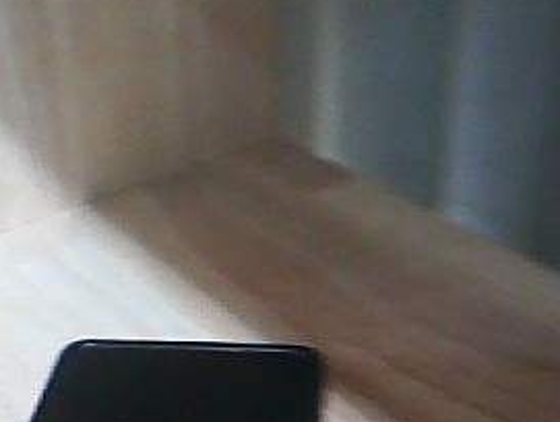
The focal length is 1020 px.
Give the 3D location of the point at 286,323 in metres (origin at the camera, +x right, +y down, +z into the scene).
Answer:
(0.003, 0.036, 0.326)

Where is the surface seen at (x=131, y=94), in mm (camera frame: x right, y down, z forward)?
(-54, -43, 383)

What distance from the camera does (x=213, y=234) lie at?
37.8 cm

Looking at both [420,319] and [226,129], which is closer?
[420,319]

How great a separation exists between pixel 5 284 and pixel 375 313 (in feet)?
0.42

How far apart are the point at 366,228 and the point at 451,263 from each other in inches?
1.46

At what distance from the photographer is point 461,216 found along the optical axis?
0.40m

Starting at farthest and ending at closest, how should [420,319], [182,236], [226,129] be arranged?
[226,129], [182,236], [420,319]

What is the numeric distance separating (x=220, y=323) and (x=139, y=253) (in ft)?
0.18

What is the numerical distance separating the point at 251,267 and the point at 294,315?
0.03m

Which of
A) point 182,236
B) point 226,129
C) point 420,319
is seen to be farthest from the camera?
point 226,129

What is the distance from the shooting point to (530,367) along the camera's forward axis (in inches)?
11.96

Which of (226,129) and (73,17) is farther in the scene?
(226,129)

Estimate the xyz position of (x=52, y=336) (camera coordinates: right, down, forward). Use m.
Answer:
(-0.072, 0.040, 0.324)

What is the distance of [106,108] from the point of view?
1.238 ft

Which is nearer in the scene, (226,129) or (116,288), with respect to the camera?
(116,288)

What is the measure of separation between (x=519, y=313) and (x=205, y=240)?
0.12m

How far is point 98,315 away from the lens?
33.2 cm

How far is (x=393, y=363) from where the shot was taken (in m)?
0.31

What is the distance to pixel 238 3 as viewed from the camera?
15.90 inches

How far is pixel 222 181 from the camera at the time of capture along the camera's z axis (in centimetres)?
41.4

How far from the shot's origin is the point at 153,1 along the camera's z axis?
0.38 meters
